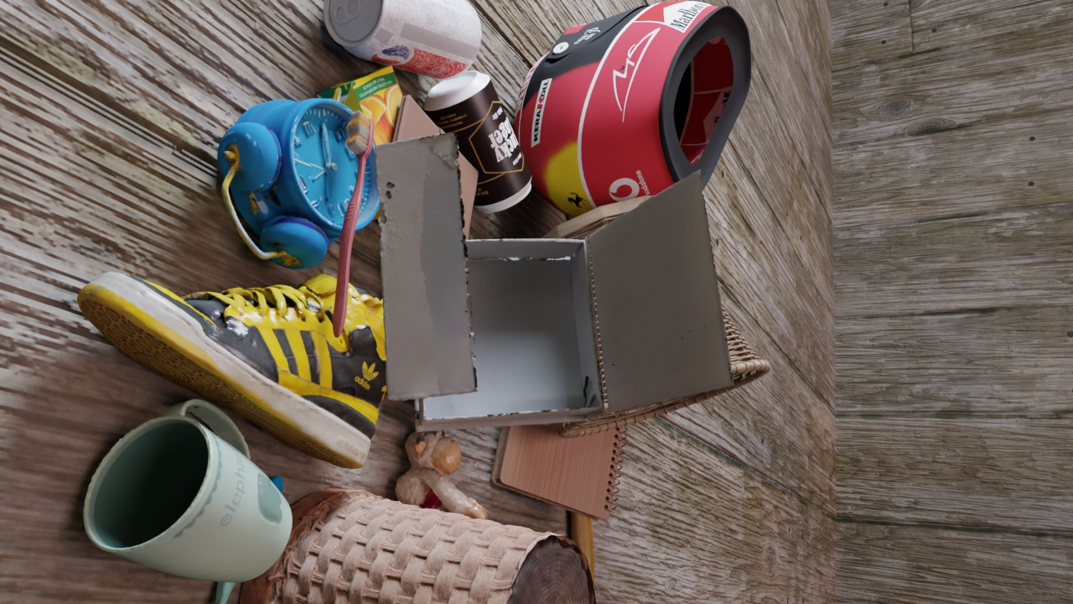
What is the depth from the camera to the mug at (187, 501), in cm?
48.4
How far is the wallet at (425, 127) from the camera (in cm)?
68.7
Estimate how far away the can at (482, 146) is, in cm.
77.3
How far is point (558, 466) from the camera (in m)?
0.877
